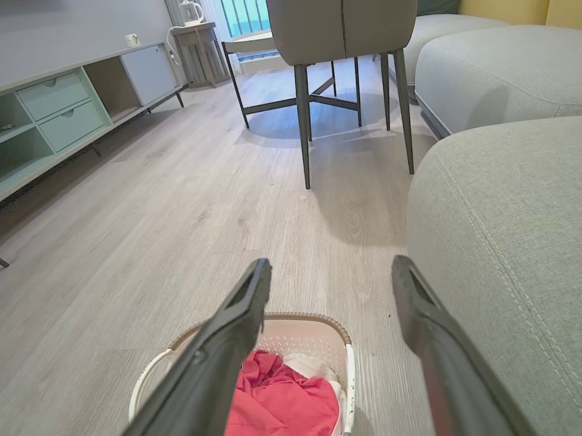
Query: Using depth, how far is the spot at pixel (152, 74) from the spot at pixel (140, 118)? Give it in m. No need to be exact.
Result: 0.6
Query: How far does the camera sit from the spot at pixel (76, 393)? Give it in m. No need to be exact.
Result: 0.7
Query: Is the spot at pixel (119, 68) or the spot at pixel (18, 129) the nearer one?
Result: spot at pixel (18, 129)
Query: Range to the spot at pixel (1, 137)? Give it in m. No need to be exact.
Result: 1.4
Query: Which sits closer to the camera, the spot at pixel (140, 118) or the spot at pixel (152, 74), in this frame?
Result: spot at pixel (152, 74)
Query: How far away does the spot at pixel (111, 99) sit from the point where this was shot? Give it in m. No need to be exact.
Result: 2.3
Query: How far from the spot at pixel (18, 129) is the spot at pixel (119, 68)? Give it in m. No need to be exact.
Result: 0.9
